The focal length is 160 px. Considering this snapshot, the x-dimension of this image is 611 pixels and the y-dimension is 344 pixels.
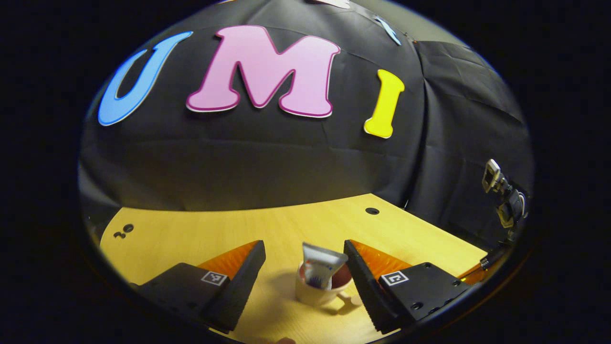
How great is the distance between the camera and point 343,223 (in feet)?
1.303

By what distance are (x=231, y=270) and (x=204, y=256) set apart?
23.9cm

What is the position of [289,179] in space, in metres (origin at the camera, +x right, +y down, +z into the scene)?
(-0.045, 0.016, 0.423)

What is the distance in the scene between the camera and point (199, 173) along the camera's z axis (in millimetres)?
309

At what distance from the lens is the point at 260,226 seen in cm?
36.5

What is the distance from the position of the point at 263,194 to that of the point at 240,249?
0.301 metres

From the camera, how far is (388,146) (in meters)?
0.537

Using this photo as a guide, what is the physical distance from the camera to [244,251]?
11.2cm

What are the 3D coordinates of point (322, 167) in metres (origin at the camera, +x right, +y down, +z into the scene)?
(0.051, -0.024, 0.451)

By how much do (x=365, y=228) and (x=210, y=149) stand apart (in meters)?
0.455

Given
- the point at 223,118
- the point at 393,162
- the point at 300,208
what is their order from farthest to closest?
the point at 393,162
the point at 300,208
the point at 223,118

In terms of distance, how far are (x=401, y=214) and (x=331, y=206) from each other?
10.30 inches

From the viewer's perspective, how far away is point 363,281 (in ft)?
0.244

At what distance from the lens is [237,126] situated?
11.97 inches

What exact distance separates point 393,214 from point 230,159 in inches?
21.17

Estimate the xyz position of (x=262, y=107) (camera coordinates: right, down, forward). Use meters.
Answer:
(-0.098, -0.174, 0.308)

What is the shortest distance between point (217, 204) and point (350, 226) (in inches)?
14.75

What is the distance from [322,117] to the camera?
37.8 centimetres

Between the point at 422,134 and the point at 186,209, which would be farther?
the point at 422,134

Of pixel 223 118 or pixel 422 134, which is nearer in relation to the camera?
pixel 223 118

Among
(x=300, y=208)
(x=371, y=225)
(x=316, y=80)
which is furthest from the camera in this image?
(x=300, y=208)

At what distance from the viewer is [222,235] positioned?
0.300 m
